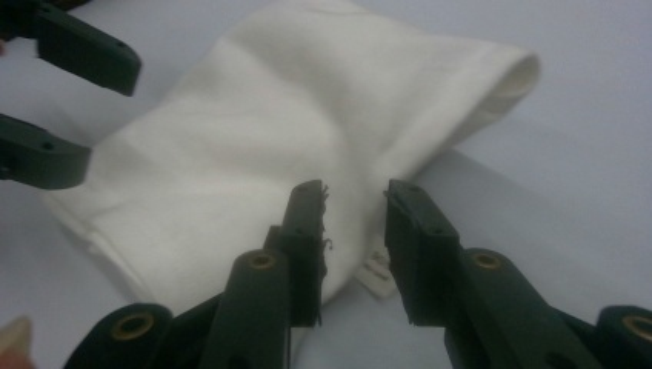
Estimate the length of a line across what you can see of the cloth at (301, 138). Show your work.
Real size ≈ 13.2 cm
Endpoints: (137, 293), (417, 29)
Apparent size = √((417 − 137)² + (293 − 29)²) = 385 px
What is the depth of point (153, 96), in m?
0.217
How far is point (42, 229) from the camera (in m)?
0.169
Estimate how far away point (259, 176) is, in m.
0.129
